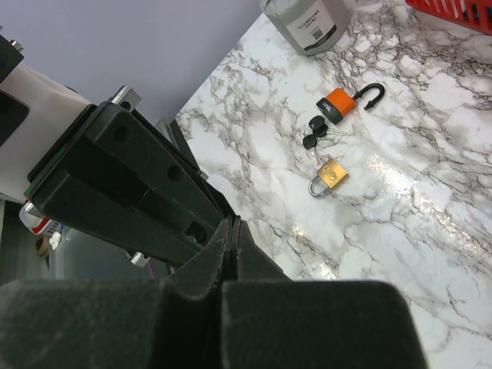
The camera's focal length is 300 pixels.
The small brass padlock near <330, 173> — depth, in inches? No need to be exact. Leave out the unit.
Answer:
17
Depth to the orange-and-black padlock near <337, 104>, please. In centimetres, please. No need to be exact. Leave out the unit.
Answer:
44
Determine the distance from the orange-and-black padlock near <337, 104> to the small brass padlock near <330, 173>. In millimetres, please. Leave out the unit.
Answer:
105
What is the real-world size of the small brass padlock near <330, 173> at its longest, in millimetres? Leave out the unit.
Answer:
59
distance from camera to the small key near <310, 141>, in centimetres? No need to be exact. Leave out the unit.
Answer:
47
